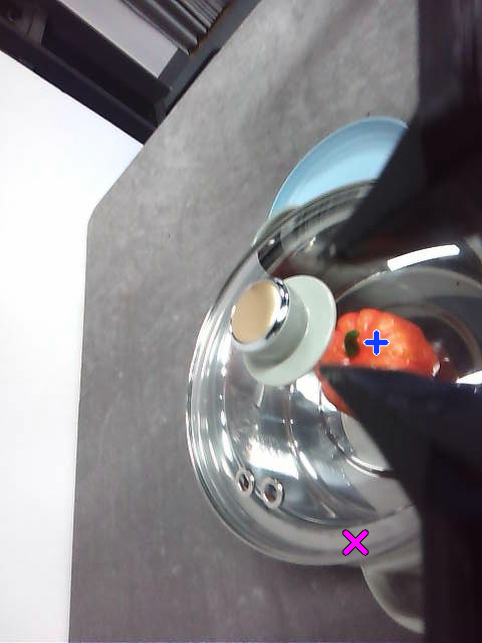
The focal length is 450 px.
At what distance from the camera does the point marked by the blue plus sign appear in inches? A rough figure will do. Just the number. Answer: 12
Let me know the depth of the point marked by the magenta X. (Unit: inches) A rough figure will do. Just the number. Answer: 9
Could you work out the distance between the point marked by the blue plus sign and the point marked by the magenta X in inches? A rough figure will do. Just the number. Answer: 5
